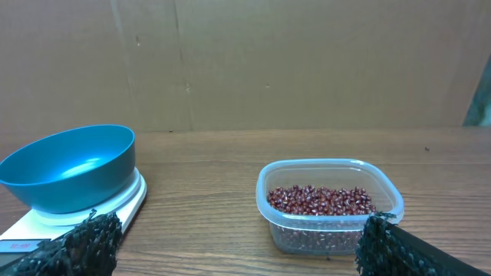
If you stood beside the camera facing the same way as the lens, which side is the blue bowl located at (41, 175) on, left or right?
left
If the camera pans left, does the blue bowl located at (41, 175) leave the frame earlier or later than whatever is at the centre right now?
later
